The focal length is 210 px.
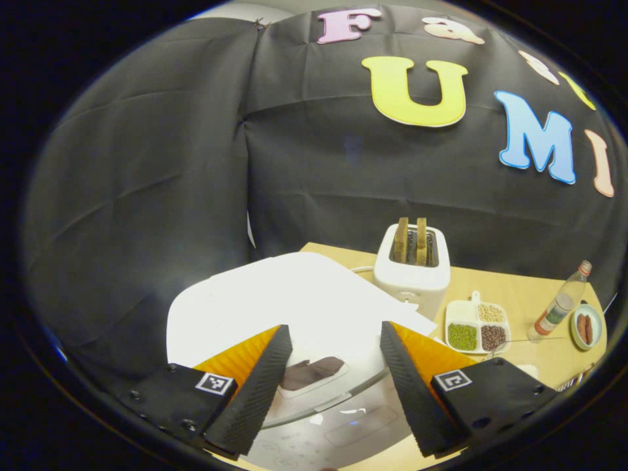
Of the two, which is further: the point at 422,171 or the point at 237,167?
the point at 237,167

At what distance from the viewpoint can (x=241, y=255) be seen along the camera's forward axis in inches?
31.03

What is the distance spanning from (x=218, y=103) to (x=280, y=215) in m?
0.583

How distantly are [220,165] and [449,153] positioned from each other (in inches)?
28.53

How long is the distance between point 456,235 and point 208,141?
0.877 m

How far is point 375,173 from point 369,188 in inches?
2.32

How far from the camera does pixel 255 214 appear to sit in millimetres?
929

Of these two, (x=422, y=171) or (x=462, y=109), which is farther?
(x=422, y=171)

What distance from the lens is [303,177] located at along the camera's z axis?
731 millimetres

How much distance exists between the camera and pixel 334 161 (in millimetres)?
642

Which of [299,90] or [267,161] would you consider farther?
[267,161]

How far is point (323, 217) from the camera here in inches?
30.18

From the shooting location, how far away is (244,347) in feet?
0.342

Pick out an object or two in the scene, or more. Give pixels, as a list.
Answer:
- white cooker (278, 308)

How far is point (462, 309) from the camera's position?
12.67 inches

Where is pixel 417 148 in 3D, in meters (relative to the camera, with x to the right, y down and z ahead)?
(0.291, -0.290, 0.498)

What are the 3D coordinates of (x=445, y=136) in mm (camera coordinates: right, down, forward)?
(358, -320, 435)

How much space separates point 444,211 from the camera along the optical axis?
1.771 ft
